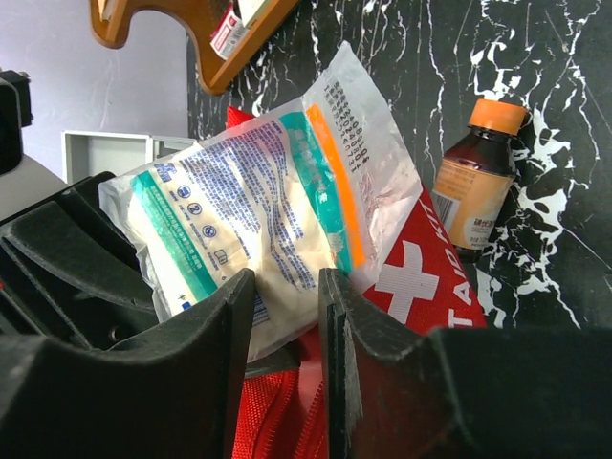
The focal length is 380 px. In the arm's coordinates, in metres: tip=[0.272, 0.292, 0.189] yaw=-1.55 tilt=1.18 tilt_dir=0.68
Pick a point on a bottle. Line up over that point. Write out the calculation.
Bottle: pixel (476, 174)
Spot straight below the gripper: (286, 275)
Gap right in the image ≈ 0.004 m
Gap up in the image ≈ 0.047 m
Image right, in the arm's axes = (cos(yaw), sin(yaw)) = (cos(-1.55), sin(-1.55)) = (0.021, -1.000)
Image up, in the arm's axes = (-sin(yaw), cos(yaw)) = (1.000, 0.021)
Move = gap right × image right + gap up × image up = 0.004 × (0.021, -1.000) + 0.047 × (1.000, 0.021) = (0.047, -0.003) m
Goal = tip + move = (0.272, 0.292) + (0.047, -0.003) = (0.319, 0.289) m
Distance to move = √(0.047² + (-0.003)²) = 0.047 m
Lined up already (within 0.02 m)? 0.047 ≥ 0.02, so no
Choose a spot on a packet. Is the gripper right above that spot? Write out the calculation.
Packet: pixel (307, 188)
Spot straight below the gripper: (286, 275)
Gap right in the image ≈ 0.002 m
Gap up in the image ≈ 0.035 m
Image right, in the arm's axes = (cos(yaw), sin(yaw)) = (cos(-1.55), sin(-1.55)) = (0.021, -1.000)
Image up, in the arm's axes = (-sin(yaw), cos(yaw)) = (1.000, 0.021)
Move = gap right × image right + gap up × image up = 0.002 × (0.021, -1.000) + 0.035 × (1.000, 0.021) = (0.035, -0.001) m
Goal = tip + move = (0.272, 0.292) + (0.035, -0.001) = (0.307, 0.291) m
Distance to move = √(0.035² + (-0.001)²) = 0.035 m
Lined up (within 0.02 m)? 0.035 ≥ 0.02, so no
